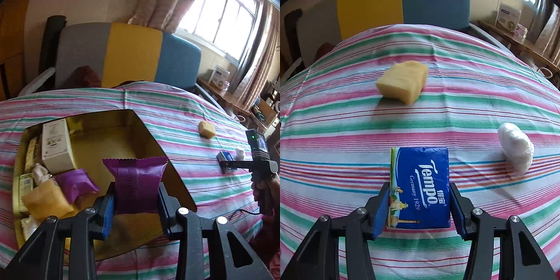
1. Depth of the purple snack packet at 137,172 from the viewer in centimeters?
approx. 10.1 cm
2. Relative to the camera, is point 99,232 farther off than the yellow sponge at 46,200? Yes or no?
no
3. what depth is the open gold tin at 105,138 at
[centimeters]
approx. 31.7 cm
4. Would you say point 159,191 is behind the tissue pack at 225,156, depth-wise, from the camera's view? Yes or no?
no
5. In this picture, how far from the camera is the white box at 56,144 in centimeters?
approx. 20.3 cm
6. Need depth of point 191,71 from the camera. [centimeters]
approx. 95.4 cm
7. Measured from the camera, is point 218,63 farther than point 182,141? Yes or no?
yes
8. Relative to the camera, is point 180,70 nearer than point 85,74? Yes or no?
no
